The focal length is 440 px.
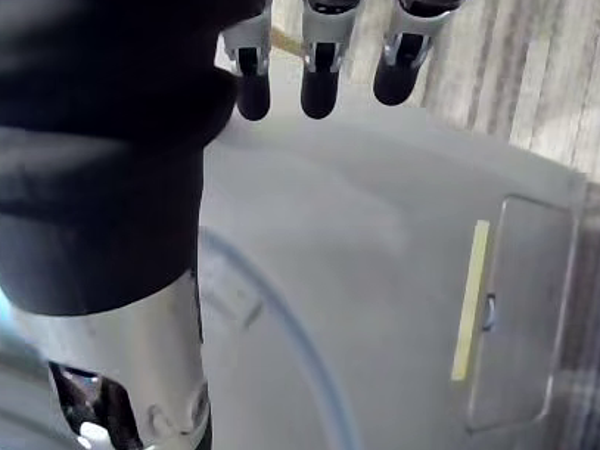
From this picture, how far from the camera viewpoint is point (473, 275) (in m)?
0.342

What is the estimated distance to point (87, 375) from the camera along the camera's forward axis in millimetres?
67

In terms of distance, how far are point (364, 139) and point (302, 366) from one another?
0.432 ft

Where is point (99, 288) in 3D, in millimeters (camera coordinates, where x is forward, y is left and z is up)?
(61, 28, -9)

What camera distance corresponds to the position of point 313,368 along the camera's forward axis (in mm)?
230

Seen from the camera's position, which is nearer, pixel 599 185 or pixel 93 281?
pixel 93 281

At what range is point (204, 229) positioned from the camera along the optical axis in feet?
0.638

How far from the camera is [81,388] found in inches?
2.68

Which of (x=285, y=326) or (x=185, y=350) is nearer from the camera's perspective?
(x=185, y=350)

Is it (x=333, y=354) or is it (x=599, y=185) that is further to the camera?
(x=599, y=185)

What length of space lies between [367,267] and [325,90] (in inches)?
4.75

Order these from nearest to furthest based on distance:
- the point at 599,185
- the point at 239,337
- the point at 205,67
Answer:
the point at 205,67 → the point at 239,337 → the point at 599,185

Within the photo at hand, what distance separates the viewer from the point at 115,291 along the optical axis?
0.210 ft

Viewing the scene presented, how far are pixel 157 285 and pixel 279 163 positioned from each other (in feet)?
0.529

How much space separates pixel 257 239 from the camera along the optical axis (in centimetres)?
21.1

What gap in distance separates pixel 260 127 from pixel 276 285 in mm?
78

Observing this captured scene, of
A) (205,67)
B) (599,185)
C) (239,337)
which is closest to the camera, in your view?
(205,67)

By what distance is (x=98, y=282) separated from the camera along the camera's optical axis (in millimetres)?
61

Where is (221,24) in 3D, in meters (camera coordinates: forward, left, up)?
(0.055, 0.010, 0.025)

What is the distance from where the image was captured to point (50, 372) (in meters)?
0.069

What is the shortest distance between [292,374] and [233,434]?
0.039 metres

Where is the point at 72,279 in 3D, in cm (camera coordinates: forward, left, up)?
(5.9, 3.1, -0.7)

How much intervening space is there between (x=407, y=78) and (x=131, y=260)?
0.454 feet
